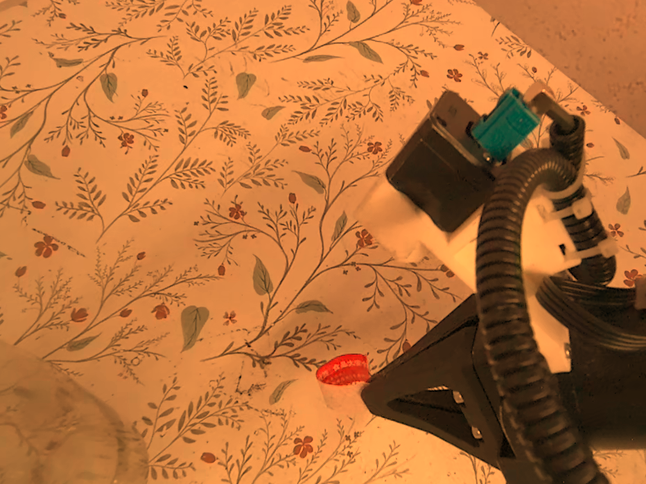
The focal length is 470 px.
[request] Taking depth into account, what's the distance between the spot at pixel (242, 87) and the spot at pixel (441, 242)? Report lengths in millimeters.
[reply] 334 millimeters
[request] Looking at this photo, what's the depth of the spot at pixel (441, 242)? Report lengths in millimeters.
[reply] 159 millimeters
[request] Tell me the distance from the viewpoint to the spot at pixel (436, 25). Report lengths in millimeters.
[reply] 512 millimeters
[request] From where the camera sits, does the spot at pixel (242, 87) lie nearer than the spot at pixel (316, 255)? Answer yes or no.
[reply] No
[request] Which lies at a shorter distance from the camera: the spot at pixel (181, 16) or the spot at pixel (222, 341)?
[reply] The spot at pixel (222, 341)
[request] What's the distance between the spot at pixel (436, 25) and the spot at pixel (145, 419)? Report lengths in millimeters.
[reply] 450 millimeters
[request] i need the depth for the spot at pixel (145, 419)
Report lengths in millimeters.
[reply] 301 millimeters
